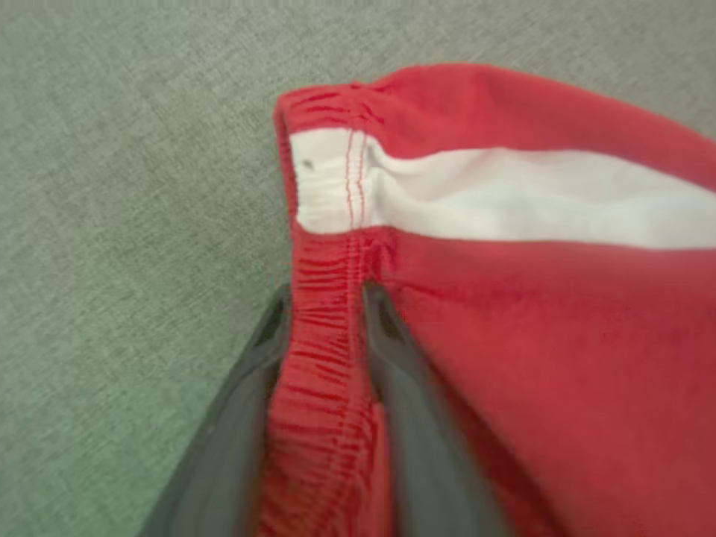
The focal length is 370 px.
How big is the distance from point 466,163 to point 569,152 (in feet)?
0.110

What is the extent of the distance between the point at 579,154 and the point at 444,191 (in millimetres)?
46

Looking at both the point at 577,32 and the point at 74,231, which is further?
the point at 577,32

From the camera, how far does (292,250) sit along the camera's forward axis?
9.8 centimetres

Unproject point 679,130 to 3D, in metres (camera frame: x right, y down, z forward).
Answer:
(0.102, -0.043, 0.121)

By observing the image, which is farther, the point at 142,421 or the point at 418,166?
the point at 418,166

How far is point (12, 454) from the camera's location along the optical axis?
7.9 centimetres

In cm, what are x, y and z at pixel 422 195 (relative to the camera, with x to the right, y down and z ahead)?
(1.8, -2.1, 10.7)

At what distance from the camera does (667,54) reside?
4.96 inches

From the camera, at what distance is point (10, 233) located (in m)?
0.090

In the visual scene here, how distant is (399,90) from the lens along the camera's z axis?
113mm

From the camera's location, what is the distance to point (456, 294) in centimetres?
10.5

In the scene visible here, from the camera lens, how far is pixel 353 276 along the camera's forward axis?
0.099 metres

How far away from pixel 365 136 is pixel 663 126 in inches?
3.75

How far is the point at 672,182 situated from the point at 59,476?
192 millimetres

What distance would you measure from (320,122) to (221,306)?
60mm

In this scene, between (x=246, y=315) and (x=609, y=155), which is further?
(x=609, y=155)

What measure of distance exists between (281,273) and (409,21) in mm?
89

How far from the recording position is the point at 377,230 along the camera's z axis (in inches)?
4.09

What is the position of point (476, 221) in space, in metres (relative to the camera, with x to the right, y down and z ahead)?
(0.034, -0.013, 0.108)

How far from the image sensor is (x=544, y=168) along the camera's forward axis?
0.377ft
